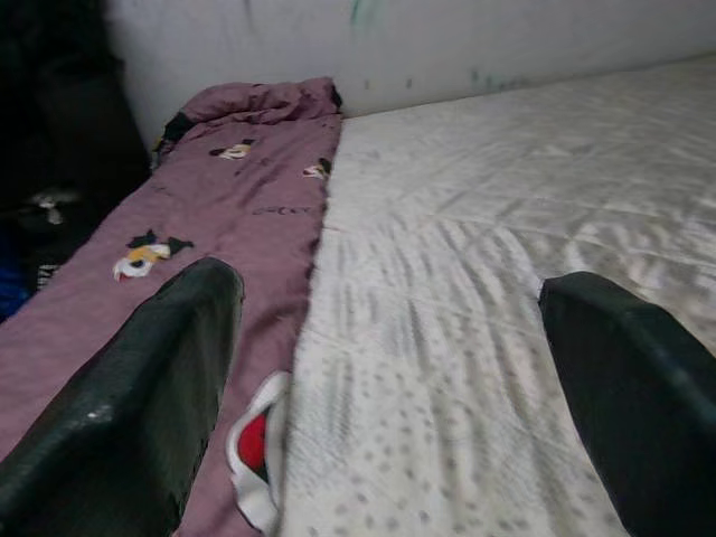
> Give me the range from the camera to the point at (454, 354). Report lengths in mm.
428 mm
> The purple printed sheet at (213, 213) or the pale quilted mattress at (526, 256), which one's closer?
the pale quilted mattress
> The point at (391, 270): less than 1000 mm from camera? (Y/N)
Y
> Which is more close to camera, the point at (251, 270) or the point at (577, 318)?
the point at (577, 318)
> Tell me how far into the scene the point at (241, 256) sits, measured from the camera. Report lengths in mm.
623 mm
